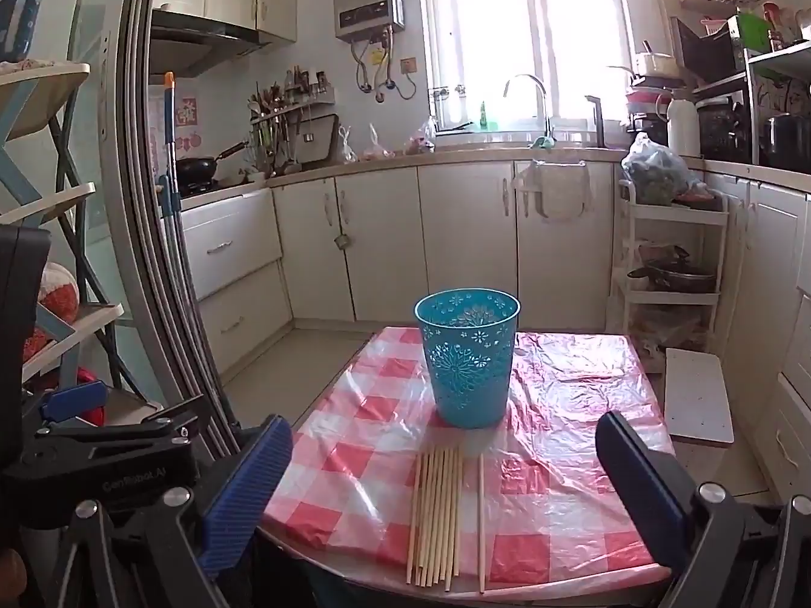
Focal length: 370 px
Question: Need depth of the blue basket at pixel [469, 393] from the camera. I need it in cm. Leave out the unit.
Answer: 45.8

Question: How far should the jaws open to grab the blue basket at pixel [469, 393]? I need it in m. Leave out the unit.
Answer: 0.108

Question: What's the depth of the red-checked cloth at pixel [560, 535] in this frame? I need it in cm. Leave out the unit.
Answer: 30.8

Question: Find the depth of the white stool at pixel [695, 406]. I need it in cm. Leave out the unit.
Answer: 67.1

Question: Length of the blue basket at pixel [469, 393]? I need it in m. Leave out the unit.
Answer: 0.194

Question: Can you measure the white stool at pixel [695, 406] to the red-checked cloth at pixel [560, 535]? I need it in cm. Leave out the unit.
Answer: 57.1

